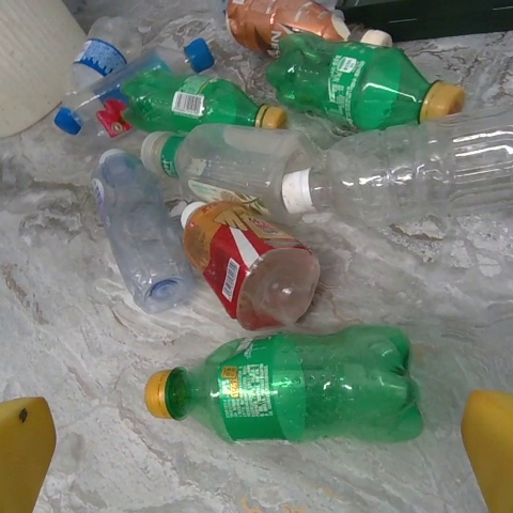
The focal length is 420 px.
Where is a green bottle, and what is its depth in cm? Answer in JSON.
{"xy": [306, 387], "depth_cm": 20.9}
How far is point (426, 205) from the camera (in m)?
0.257
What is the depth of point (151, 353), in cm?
32.7
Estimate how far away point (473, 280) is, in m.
0.256
